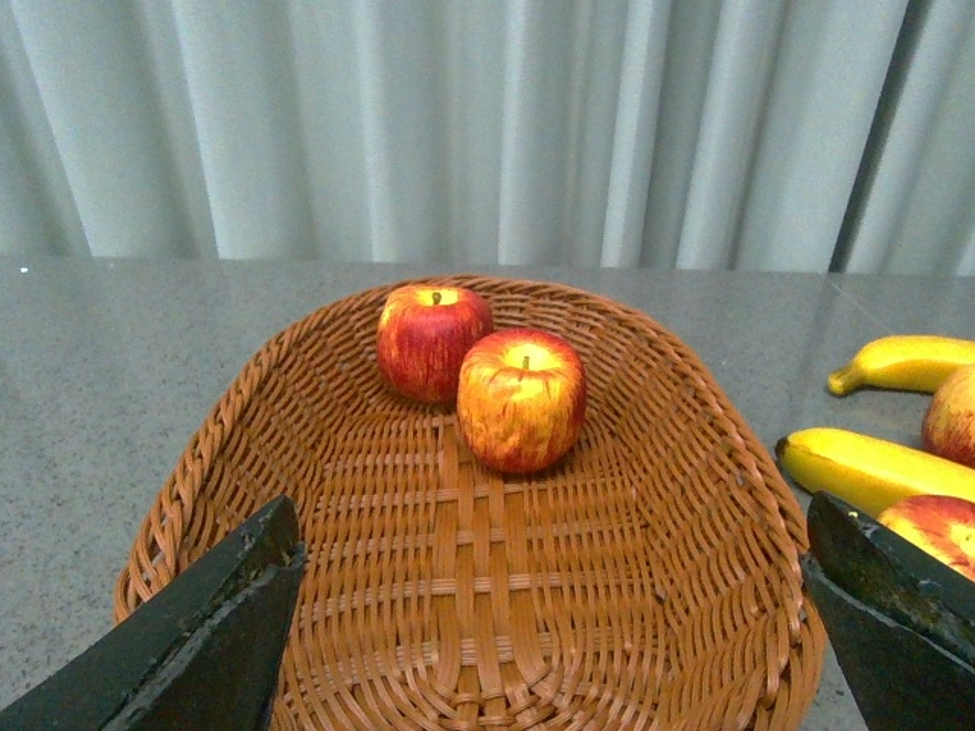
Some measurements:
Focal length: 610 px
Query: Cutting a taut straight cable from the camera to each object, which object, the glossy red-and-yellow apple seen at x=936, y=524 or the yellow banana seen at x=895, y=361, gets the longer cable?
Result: The yellow banana
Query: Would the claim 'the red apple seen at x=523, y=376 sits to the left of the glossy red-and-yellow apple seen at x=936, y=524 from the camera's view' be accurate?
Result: Yes
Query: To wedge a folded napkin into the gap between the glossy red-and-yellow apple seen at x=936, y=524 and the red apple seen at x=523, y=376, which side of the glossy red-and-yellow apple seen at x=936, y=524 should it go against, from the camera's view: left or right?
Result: Left
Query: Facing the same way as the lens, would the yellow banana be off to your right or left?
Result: Right
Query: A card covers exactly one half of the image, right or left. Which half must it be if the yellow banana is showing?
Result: Left
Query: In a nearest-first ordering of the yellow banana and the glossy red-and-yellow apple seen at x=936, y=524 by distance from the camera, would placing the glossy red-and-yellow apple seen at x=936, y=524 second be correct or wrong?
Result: Wrong
